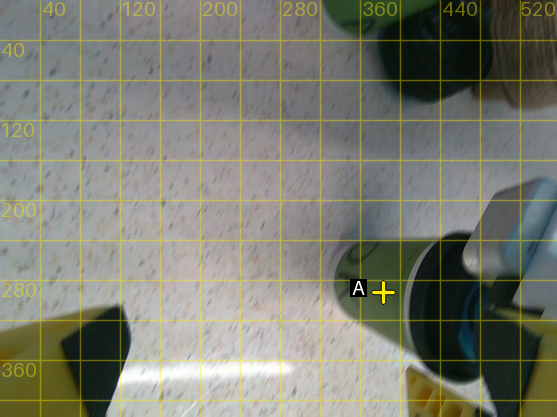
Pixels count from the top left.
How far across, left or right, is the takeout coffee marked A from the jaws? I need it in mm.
53 right
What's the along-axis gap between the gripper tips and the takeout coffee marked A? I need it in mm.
109
